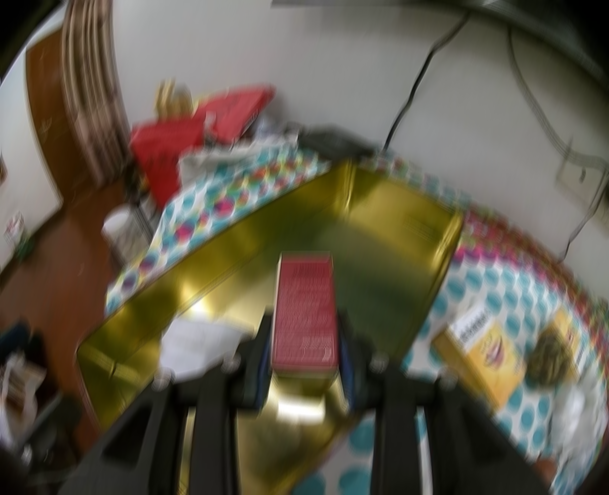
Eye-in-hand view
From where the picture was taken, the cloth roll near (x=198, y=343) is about 12.1 cm away.
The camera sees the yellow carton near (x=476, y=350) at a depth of 13.2 cm.
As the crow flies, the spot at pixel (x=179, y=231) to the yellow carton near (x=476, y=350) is 32.3 cm.
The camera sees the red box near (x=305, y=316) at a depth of 10.4 cm.
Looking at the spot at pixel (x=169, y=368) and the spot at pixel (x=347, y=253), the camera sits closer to the spot at pixel (x=169, y=368).
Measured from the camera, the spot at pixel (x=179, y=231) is 25.5 cm away.
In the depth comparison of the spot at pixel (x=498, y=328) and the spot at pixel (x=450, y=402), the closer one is the spot at pixel (x=450, y=402).
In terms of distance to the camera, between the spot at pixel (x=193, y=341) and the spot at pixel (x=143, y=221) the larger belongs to the spot at pixel (x=143, y=221).
